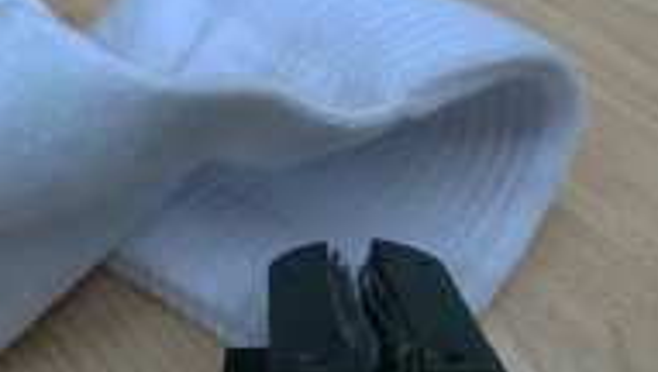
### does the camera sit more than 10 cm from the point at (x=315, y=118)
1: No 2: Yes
1

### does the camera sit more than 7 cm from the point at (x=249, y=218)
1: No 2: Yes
2

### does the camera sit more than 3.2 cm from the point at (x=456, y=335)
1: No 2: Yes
2

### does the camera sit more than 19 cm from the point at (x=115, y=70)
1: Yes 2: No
2

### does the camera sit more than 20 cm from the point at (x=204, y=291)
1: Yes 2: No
2

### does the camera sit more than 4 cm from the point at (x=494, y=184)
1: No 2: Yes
2

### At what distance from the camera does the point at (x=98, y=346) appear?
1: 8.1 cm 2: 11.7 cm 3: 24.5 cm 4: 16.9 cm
2

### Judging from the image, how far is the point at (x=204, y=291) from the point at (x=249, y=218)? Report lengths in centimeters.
1.1 cm

